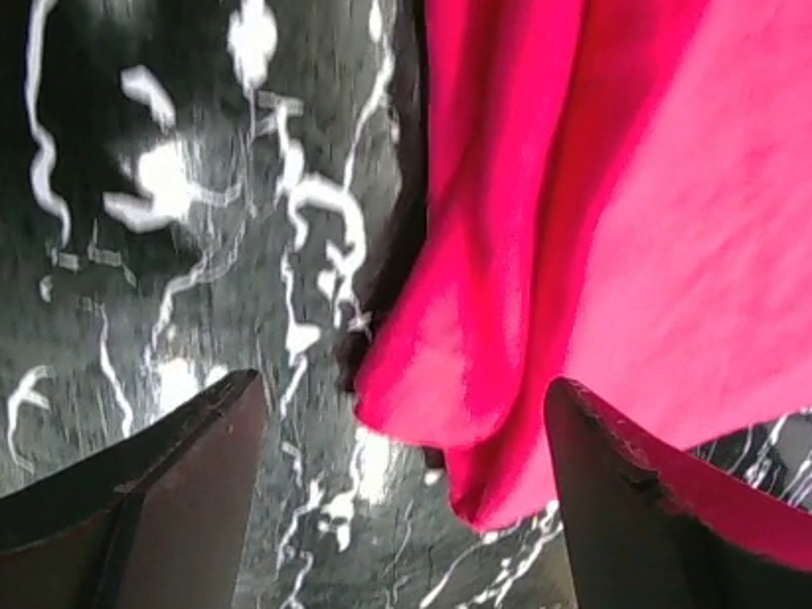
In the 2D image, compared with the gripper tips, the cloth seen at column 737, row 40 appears higher.
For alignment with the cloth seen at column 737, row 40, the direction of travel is right.
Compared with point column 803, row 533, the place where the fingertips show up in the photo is higher.
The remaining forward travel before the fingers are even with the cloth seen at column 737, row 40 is 59 mm.
